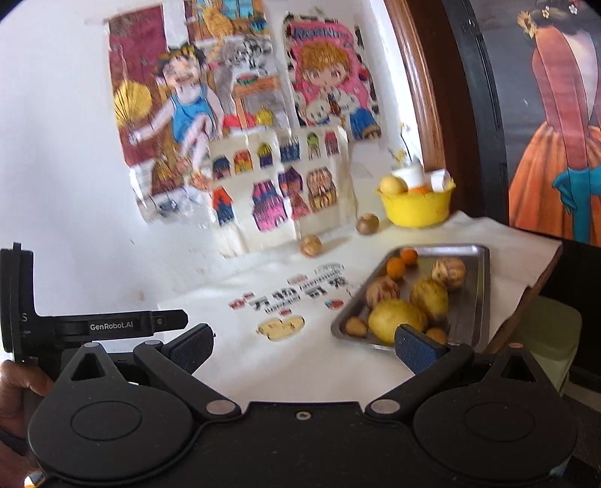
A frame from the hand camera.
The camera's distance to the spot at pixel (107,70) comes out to 371 mm.
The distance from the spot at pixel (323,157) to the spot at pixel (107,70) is 548 mm.
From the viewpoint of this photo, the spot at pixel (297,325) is 406 mm away.
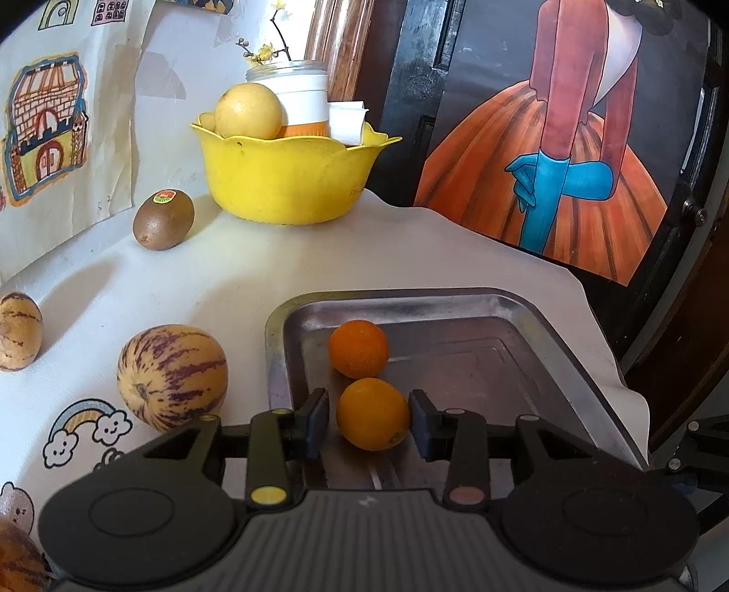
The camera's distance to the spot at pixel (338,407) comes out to 147 mm.
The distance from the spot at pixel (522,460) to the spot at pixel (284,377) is 121 mm.
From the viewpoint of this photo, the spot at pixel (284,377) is 166 mm away.
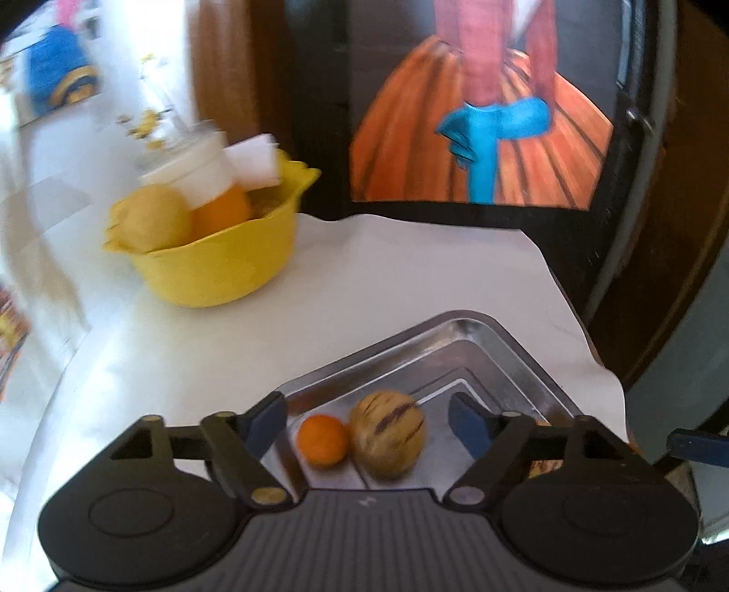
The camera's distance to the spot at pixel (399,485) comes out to 184 mm.
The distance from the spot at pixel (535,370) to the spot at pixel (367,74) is 530 mm.
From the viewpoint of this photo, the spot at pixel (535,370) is 230 mm away.
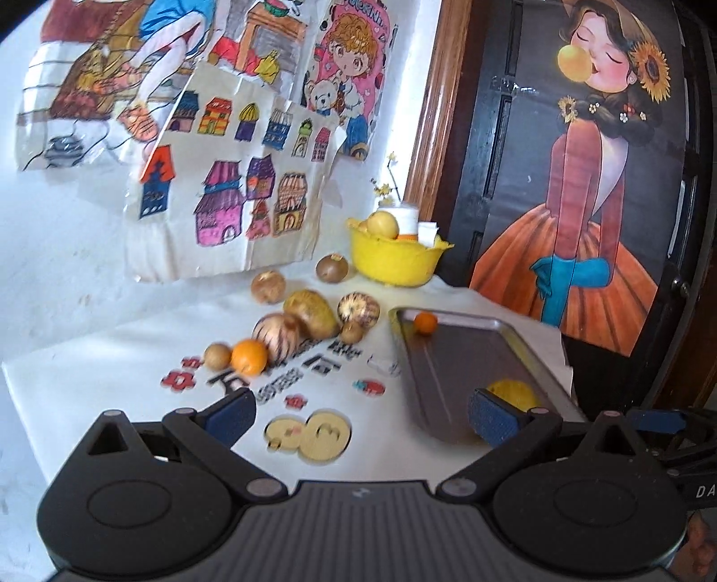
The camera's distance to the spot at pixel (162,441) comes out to 78 mm.
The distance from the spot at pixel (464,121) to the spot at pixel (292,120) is 582 mm.
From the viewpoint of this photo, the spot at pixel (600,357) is 832 mm away.
